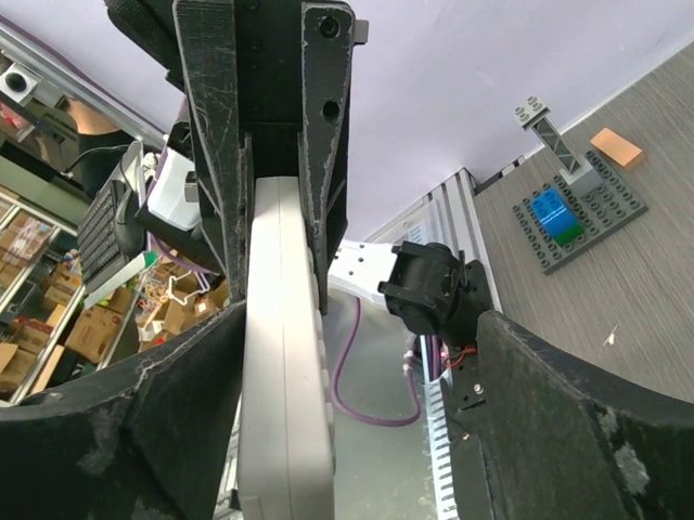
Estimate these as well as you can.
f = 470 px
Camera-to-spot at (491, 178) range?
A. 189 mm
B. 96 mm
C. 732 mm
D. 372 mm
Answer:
C. 732 mm
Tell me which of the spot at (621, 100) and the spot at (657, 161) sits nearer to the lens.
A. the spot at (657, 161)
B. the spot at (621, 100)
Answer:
A. the spot at (657, 161)
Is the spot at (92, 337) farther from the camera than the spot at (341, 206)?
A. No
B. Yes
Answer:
B. Yes
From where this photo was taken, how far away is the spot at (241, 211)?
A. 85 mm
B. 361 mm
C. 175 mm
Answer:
C. 175 mm
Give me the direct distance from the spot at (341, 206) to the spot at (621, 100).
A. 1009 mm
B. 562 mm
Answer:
B. 562 mm
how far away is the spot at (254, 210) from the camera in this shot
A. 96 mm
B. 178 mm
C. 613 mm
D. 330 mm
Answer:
B. 178 mm
